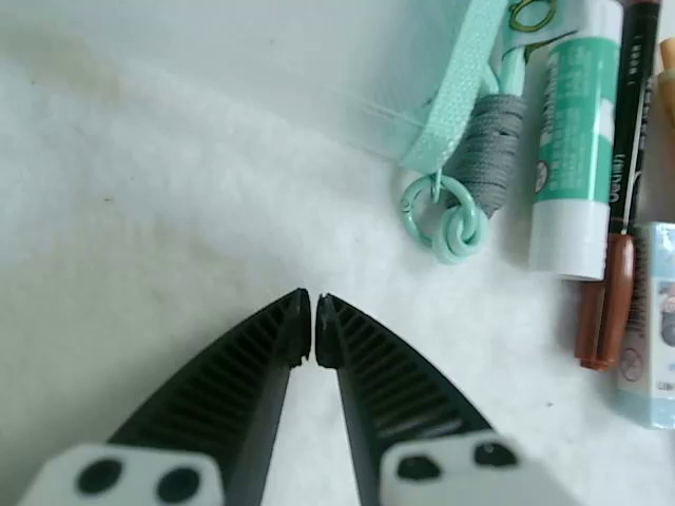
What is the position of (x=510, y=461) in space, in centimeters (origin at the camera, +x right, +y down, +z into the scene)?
(2.6, 3.3, 7.6)

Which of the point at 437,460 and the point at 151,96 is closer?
the point at 437,460

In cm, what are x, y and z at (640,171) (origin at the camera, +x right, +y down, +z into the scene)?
(8.9, -2.5, 14.5)

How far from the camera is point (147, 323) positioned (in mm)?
135

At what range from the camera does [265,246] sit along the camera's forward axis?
0.460ft

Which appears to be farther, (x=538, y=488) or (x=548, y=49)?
(x=548, y=49)

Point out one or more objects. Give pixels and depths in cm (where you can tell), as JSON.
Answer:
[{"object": "brown cap", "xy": [603, 317], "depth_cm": 14.0}, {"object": "grey wound cord", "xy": [454, 216]}, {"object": "teal label", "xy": [575, 138], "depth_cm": 13.6}]

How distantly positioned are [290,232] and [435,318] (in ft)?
0.167

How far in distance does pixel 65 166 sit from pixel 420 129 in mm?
100

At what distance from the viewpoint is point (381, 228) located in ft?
0.474

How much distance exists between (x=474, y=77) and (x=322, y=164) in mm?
50

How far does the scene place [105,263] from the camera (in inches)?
5.31

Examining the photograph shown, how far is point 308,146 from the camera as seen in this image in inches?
5.66

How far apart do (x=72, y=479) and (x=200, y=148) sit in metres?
0.095

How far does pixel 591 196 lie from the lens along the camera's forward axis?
13.5 centimetres

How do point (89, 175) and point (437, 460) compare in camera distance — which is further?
point (89, 175)

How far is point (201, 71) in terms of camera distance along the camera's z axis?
0.142 m

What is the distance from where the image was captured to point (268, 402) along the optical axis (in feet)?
0.328
